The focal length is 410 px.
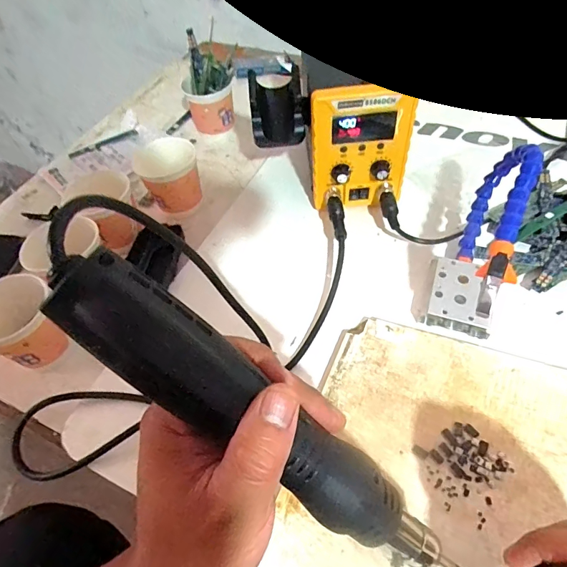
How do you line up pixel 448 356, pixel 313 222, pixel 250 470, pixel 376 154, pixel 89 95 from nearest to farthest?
pixel 250 470 < pixel 448 356 < pixel 376 154 < pixel 313 222 < pixel 89 95

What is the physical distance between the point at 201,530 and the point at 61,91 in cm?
134.5

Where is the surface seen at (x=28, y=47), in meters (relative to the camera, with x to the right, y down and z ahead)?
(-0.679, -0.627, 1.094)

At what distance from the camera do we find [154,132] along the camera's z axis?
0.609 meters

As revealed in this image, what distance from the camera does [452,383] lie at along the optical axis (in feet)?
1.071

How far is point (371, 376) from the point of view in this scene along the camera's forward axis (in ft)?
1.100

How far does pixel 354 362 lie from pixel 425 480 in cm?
9.9

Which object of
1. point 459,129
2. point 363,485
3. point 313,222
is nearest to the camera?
point 363,485

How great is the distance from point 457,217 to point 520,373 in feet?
0.614

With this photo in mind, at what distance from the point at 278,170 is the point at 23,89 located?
3.694 feet

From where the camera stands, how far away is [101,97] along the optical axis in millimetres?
1096

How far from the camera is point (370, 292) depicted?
0.393 m

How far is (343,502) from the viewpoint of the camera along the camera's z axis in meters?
0.193

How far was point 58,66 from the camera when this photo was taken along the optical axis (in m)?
1.112

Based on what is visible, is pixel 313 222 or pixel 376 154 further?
pixel 313 222

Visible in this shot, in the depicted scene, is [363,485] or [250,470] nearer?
[250,470]

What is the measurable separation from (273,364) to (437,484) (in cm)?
17.1

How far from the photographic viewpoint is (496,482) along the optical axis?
281 millimetres

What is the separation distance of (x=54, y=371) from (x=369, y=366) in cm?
29.0

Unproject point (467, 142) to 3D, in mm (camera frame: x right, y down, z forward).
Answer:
(232, -178, 519)

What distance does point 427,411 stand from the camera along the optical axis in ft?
1.029

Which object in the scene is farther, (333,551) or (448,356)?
(448,356)

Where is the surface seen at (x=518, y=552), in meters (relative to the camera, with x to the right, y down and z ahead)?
(0.113, 0.130, 0.198)
